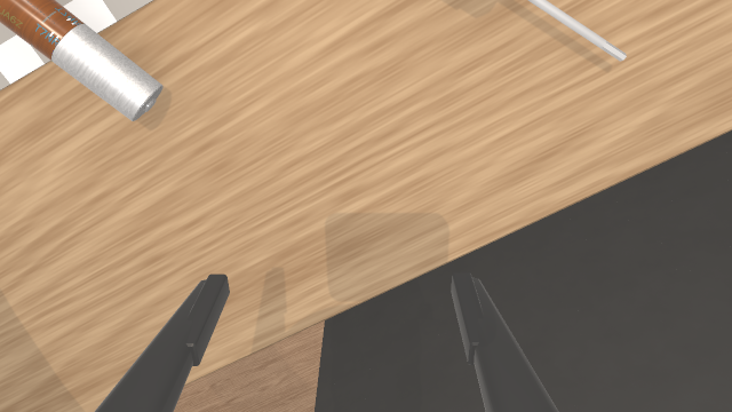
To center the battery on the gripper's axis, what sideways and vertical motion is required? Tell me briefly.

The move is 9.4 cm left and 5.2 cm up.

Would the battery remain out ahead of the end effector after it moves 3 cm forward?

Yes.

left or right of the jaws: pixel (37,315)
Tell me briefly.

I'd say left.

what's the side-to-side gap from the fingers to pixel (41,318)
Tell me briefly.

About 15.9 cm left.

